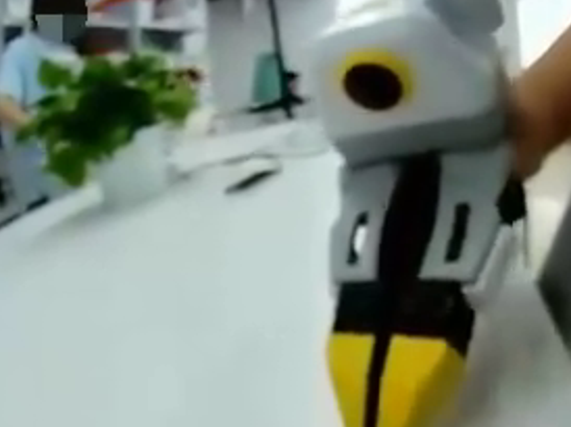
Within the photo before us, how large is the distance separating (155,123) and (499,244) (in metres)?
0.751

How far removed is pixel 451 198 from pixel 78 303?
0.344m

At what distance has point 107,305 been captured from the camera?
0.353m

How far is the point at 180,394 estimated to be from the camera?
21.3 centimetres

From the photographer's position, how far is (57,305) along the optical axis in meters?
0.384

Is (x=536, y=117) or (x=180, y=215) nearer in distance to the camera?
(x=536, y=117)

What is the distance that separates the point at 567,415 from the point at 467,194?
99mm

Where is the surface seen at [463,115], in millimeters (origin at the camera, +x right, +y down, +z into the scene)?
(64, -38, 153)

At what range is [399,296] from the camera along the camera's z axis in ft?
0.523

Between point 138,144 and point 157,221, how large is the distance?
0.829 ft

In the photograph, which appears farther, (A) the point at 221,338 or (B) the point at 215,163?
(B) the point at 215,163

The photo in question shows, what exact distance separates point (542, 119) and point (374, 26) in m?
0.145

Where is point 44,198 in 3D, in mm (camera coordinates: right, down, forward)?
(-894, -87, 1471)

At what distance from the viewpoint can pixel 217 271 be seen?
36.7 cm

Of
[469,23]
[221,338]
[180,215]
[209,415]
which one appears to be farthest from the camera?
[180,215]

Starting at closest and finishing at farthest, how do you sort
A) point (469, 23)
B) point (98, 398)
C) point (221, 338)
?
point (469, 23) < point (98, 398) < point (221, 338)

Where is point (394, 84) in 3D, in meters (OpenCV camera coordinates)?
(0.037, -0.048, 0.153)

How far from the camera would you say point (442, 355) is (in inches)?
5.14

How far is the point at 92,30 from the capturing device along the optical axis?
3011mm

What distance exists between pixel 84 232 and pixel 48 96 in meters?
0.286

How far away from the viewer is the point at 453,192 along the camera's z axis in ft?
0.536

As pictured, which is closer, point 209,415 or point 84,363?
point 209,415

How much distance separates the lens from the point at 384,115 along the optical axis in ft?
0.543
